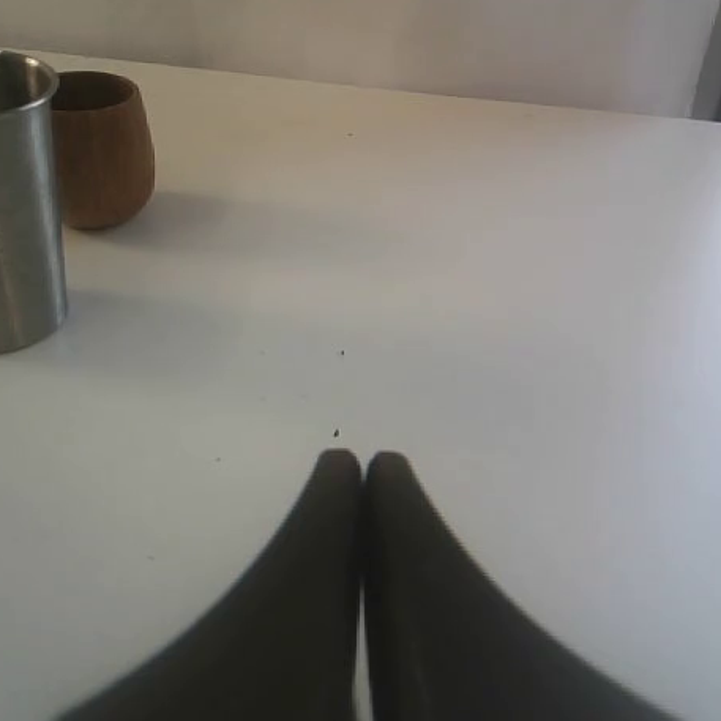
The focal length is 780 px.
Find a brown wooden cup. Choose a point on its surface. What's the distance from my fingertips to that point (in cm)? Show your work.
Where the fingertips would meet: at (364, 543), depth ≈ 12.0 cm
Brown wooden cup: at (98, 112), depth ≈ 41.3 cm
Ahead = object depth - fingertip depth = 41.3 - 12.0 = 29.3 cm
Right of the fingertips ≈ -13.7 cm
Down from the fingertips ≈ -14.6 cm
Straight-line distance = √(ahead² + right² + down²) = √(29.3² + (-13.7)² + (-14.6)²) = 35.5 cm
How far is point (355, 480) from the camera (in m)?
0.106
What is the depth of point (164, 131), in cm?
58.7
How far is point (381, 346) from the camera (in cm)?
38.8
